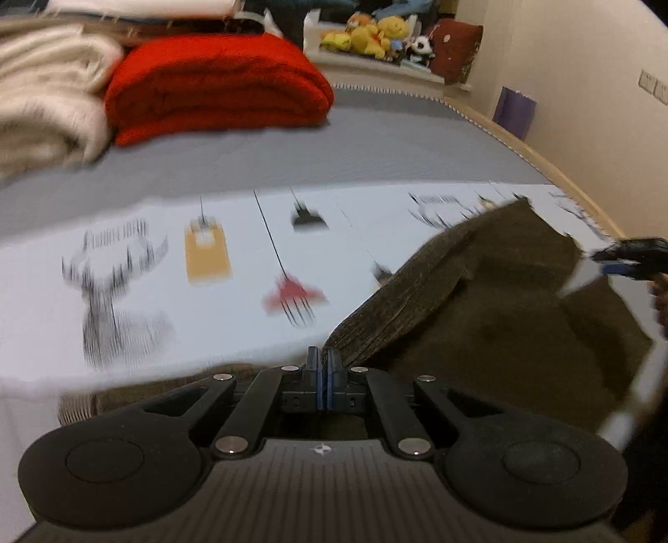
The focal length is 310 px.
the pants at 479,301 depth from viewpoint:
382 mm
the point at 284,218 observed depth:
476 mm
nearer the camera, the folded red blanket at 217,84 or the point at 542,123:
The folded red blanket at 217,84
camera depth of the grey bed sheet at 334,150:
680 mm
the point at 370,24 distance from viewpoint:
1191 mm
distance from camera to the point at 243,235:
436 mm
